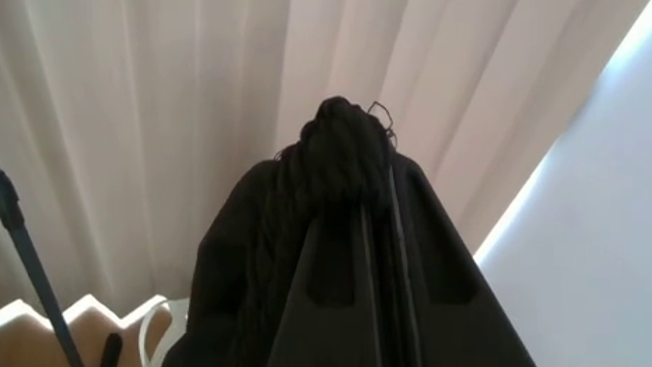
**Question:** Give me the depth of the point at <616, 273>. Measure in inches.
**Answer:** 34.2

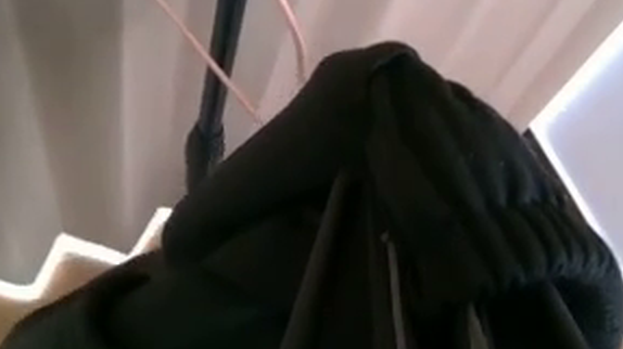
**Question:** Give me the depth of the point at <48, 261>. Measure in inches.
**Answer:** 54.4

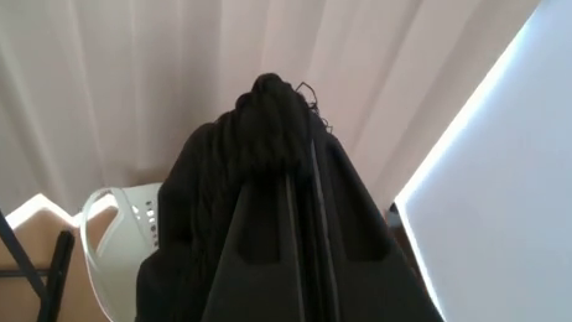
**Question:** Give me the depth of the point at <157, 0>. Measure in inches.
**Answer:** 28.9

